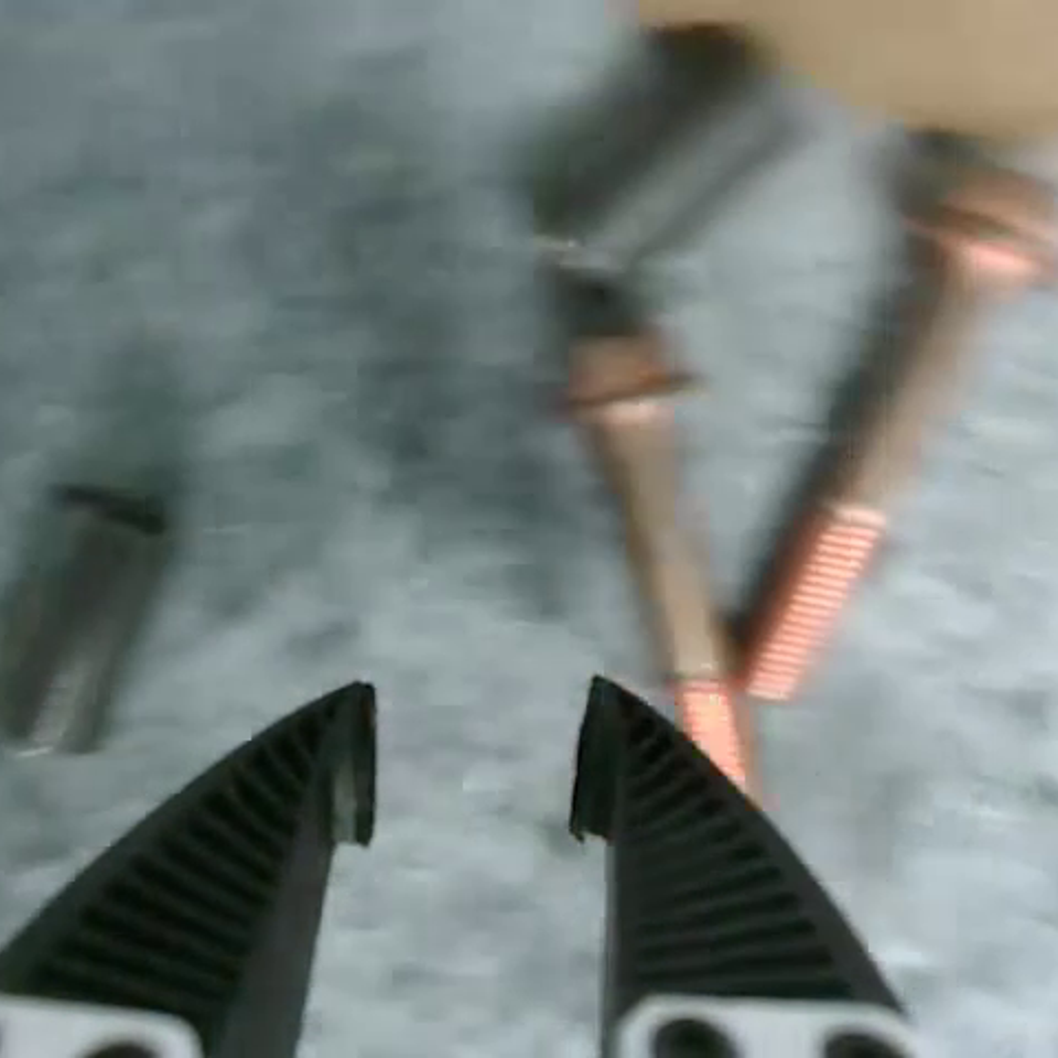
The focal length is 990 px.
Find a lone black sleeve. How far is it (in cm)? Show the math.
Pixel: (78, 616)
Endpoints: (22, 749), (124, 486)
Size in pixels = sqrt((124 - 22)**2 + (749 - 486)**2) = 282 px
True size ~ 3.9 cm
Depth = focal length * true size / size in pixels = 990 * 3.9 / 282 = 13.7 cm
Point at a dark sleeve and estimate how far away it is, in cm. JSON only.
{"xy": [646, 155], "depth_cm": 12.4}
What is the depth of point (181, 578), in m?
0.14
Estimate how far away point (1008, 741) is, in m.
0.14
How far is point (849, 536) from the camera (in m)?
0.13
